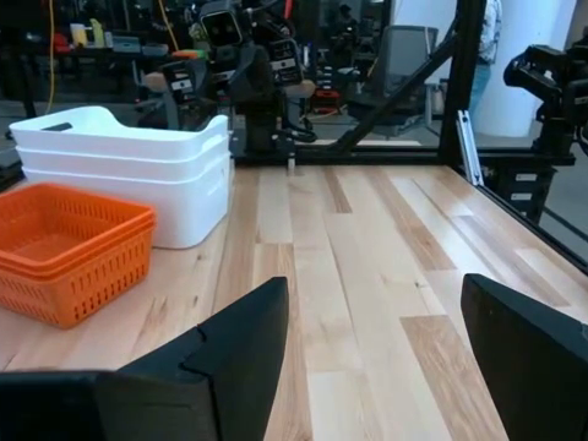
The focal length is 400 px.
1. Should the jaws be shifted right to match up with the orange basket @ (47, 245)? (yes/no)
No
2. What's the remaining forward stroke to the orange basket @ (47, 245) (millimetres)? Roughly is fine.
285 mm
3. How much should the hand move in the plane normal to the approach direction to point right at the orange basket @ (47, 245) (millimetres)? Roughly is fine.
Left: 320 mm, down: 107 mm
